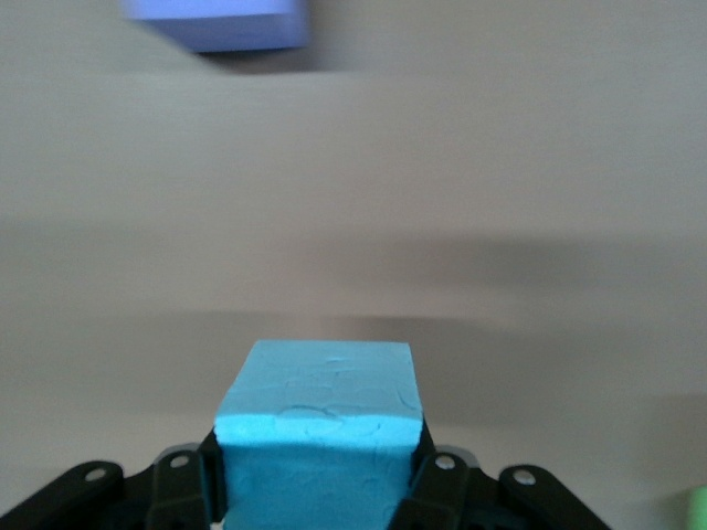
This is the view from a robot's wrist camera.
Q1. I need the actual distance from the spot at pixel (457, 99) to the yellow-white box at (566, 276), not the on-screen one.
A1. There isn't a yellow-white box in this view.

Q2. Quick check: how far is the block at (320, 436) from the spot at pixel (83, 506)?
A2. Approx. 56 mm

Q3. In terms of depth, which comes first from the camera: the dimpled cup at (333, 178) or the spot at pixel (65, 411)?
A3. I'd need a view that shows the dimpled cup, and this one doesn't.

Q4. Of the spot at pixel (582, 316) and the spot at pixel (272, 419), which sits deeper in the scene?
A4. The spot at pixel (582, 316)

